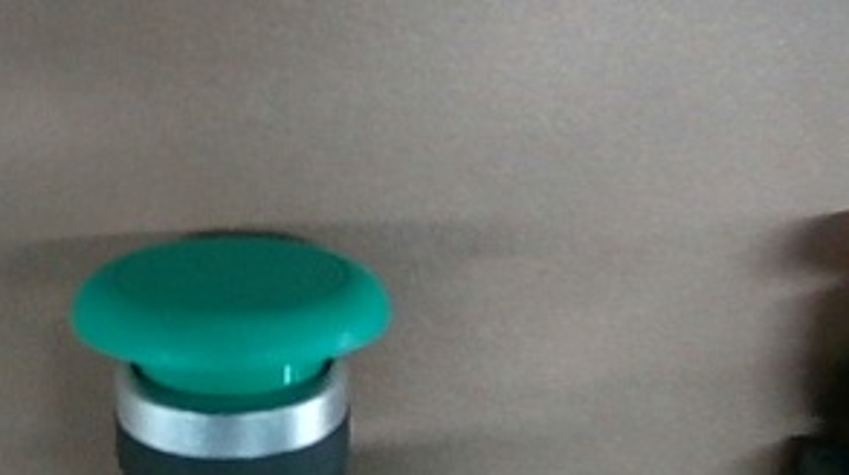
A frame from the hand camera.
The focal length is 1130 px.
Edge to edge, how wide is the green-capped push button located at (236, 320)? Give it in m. 0.04
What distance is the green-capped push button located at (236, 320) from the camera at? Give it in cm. 13
